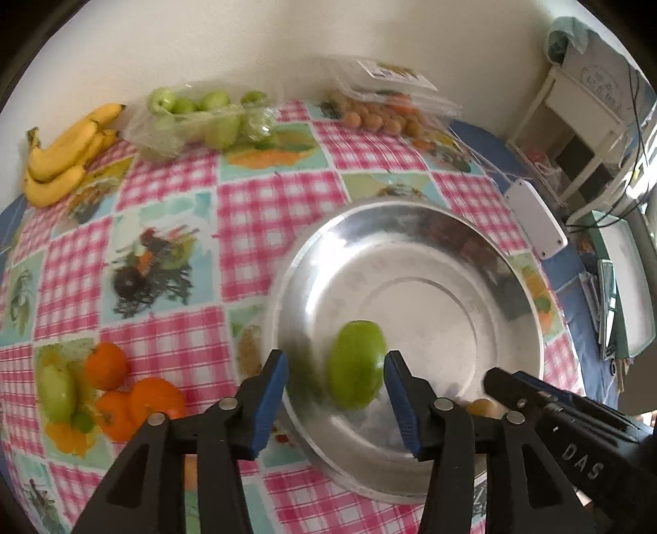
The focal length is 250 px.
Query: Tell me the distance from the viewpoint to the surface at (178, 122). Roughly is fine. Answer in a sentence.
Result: Relative to the camera, the surface at (178, 122) sits at a depth of 17 centimeters.
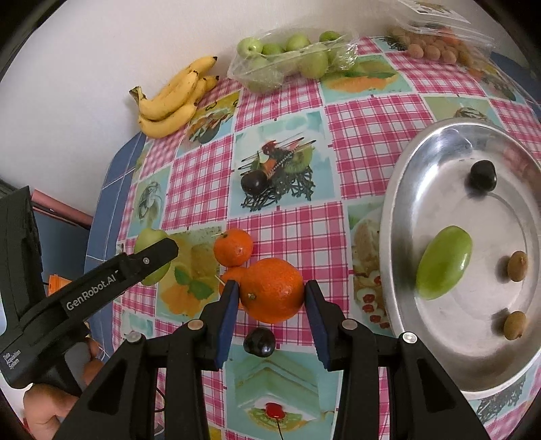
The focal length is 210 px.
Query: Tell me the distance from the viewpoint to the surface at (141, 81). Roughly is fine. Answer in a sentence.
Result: Relative to the camera, the surface at (141, 81) sits at a depth of 31 centimeters.
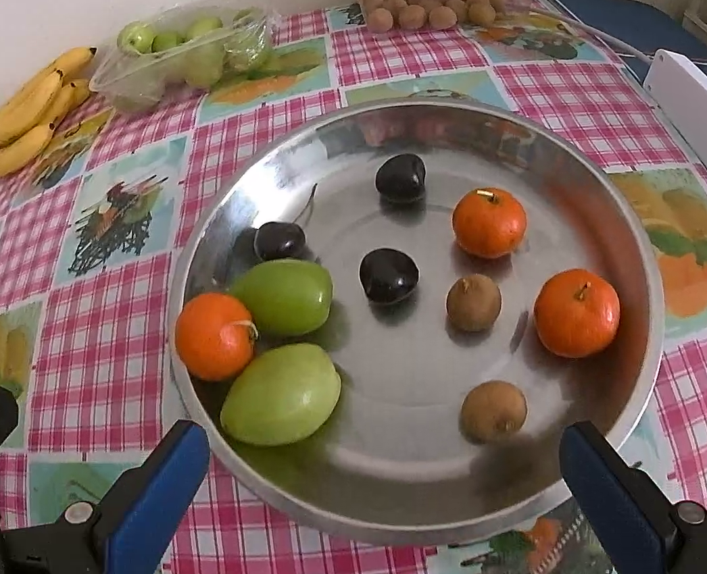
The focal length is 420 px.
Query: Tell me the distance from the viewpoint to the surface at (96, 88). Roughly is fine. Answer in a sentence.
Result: Relative to the camera, the surface at (96, 88) sits at a depth of 29 centimeters.
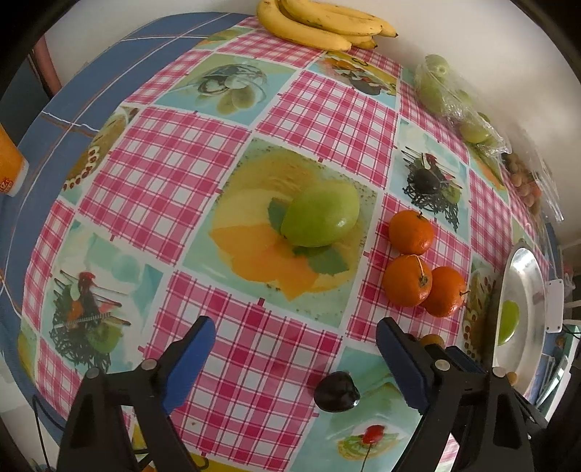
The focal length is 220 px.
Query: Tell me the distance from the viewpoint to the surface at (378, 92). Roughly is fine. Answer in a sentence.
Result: Relative to the camera, the surface at (378, 92) sits at a depth of 21 centimeters.
